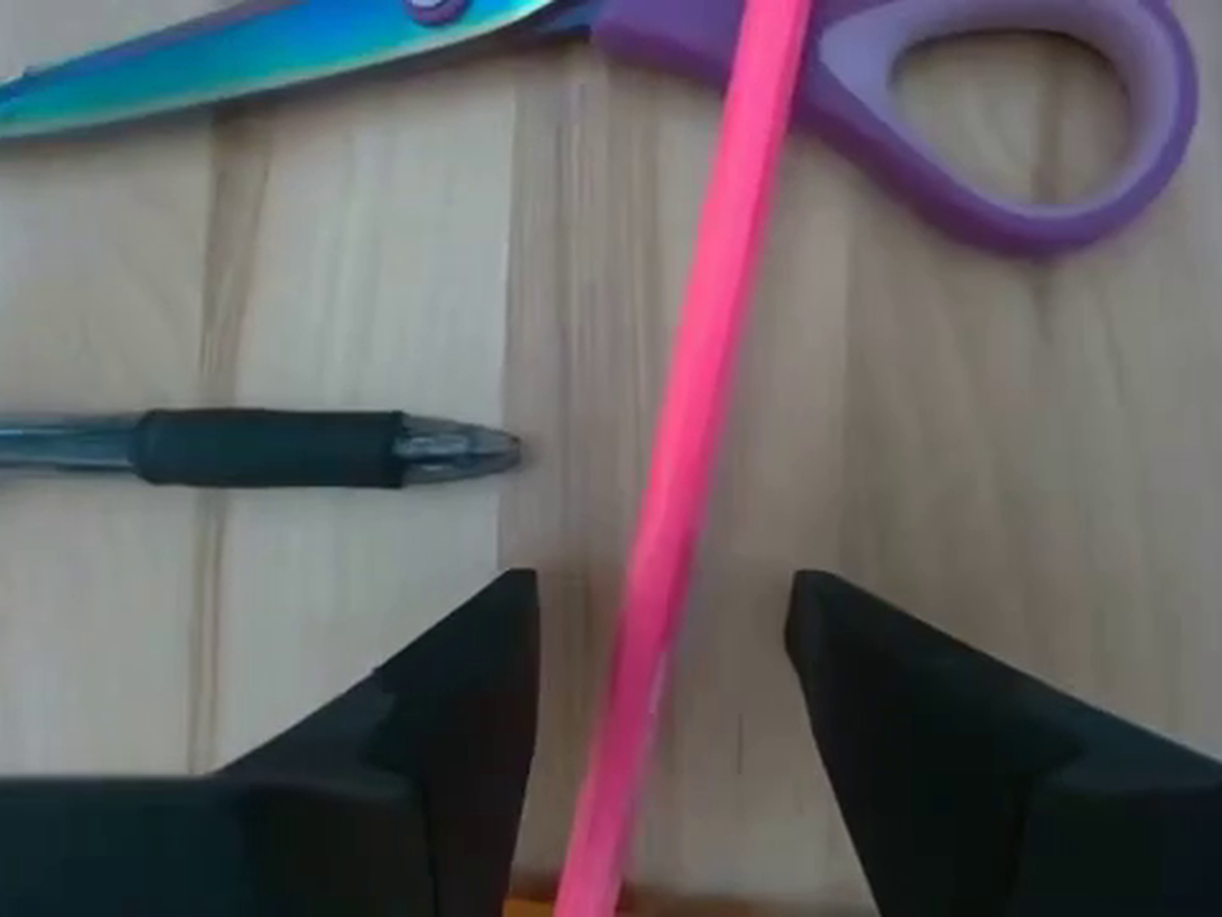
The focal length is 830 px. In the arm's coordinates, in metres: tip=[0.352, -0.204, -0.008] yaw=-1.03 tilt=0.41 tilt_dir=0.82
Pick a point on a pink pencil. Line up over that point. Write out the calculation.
Pink pencil: at (693, 434)
Where the gripper would land: (672, 609)
Gap right in the image ≈ 0.003 m
Gap up in the image ≈ 0.023 m
Image right, in the arm's axes = (cos(yaw), sin(yaw)) = (cos(-1.03), sin(-1.03)) = (0.515, -0.857)
Image up, in the arm's axes = (-sin(yaw), cos(yaw)) = (0.857, 0.515)
Move = gap right × image right + gap up × image up = 0.003 × (0.515, -0.857) + 0.023 × (0.857, 0.515) = (0.021, 0.009) m
Goal = tip + move = (0.352, -0.204) + (0.021, 0.009) = (0.373, -0.195) m
Length of the move = √(0.021² + 0.009²) = 0.023 m
Already lined up (within 0.02 m)? 0.023 ≥ 0.02, so no
